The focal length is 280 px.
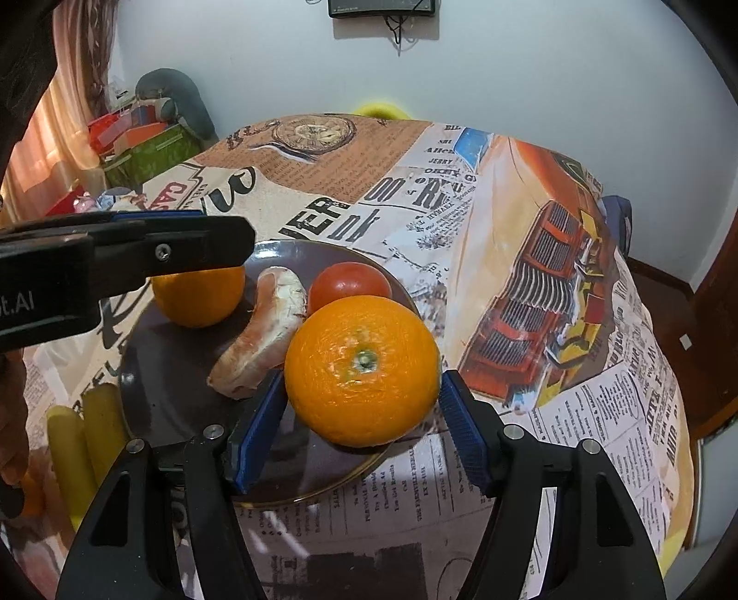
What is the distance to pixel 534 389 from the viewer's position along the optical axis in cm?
14.1

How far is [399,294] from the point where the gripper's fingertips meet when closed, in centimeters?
7.0

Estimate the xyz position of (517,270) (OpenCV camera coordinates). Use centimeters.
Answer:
(12.6, -2.8, 20.3)

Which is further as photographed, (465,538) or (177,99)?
(177,99)

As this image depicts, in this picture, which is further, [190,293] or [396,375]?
[190,293]

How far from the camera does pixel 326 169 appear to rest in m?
0.339

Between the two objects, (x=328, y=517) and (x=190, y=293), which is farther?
(x=190, y=293)

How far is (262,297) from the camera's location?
0.609 ft

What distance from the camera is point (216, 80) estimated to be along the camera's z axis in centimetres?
94.2

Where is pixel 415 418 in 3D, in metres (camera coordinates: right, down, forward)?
(0.020, 0.041, 0.097)

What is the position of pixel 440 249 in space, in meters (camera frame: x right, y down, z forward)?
(0.065, -0.046, 0.224)

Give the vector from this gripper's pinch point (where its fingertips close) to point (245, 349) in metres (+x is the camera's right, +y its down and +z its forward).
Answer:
(-0.065, -0.012, 0.020)

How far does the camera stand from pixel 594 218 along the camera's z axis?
25.6 centimetres

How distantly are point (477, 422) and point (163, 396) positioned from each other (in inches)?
6.59

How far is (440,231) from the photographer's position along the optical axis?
0.241 m

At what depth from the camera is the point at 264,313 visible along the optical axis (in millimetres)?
168

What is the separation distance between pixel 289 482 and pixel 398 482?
0.051 m

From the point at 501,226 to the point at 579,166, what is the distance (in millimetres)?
320

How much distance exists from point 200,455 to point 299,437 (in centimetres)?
7.4

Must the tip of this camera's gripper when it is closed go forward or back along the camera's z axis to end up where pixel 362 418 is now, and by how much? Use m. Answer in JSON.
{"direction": "back", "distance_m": 0.039}

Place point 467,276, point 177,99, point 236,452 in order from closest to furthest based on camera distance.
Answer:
point 236,452 < point 467,276 < point 177,99

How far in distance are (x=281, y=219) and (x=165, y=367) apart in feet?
0.605

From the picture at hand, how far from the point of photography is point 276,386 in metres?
0.102

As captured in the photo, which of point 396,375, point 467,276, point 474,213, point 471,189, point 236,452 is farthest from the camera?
point 471,189

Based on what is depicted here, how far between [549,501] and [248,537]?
152 millimetres

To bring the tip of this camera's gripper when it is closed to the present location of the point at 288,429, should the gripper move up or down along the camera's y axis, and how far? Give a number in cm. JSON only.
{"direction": "down", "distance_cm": 2.7}

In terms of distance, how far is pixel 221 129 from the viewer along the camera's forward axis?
1163 mm
